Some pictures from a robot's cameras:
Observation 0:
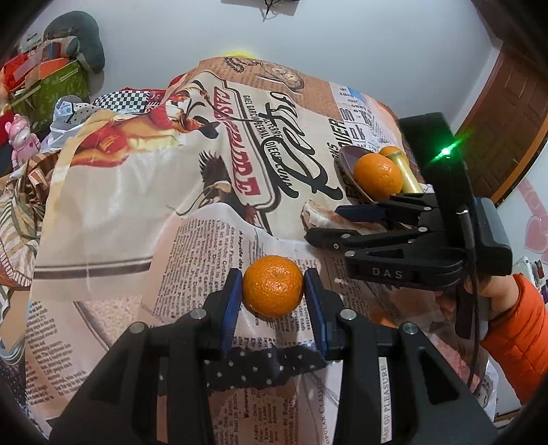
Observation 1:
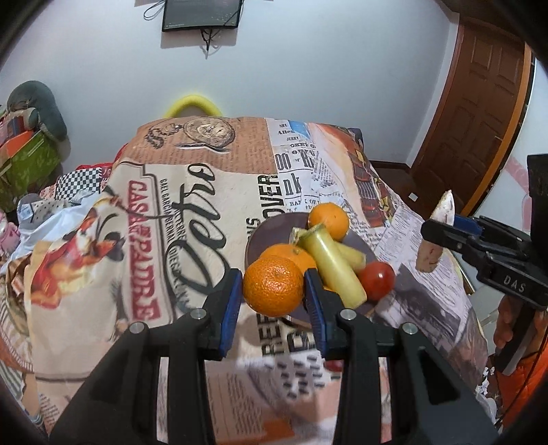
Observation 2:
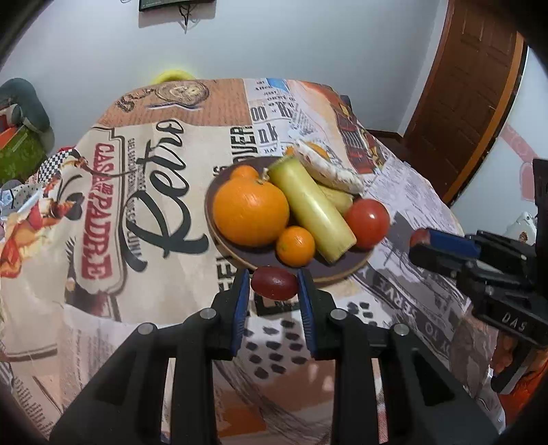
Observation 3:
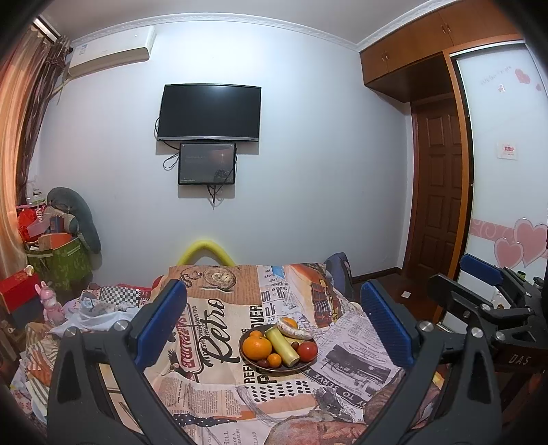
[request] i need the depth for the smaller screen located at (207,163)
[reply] Roughly 132.7 cm from the viewpoint.
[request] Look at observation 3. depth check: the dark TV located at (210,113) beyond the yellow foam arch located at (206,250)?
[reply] No.
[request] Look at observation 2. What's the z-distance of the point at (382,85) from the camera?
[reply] About 134.3 cm from the camera.
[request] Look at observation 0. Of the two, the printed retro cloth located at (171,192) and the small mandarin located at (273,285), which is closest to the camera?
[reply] The small mandarin, it seems.
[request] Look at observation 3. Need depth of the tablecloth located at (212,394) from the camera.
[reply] Roughly 30.2 cm from the viewpoint.
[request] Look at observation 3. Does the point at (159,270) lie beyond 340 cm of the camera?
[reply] No.
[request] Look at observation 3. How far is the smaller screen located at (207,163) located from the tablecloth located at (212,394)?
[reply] It comes to 129.8 cm.
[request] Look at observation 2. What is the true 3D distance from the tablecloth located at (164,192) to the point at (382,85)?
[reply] About 188.6 cm apart.
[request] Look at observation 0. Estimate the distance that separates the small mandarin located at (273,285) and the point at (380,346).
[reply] It's about 6.3 cm.
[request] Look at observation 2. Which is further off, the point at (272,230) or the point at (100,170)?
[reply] The point at (100,170) sits farther back.
